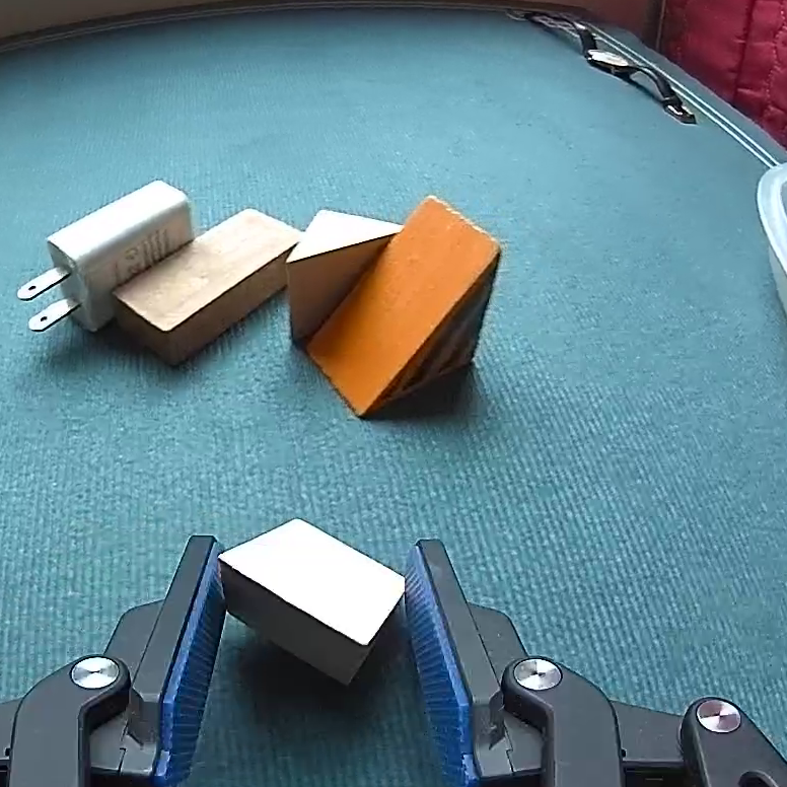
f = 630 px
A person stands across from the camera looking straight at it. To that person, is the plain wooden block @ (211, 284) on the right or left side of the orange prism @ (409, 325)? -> right
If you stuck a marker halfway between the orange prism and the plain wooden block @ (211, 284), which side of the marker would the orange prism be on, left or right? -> right
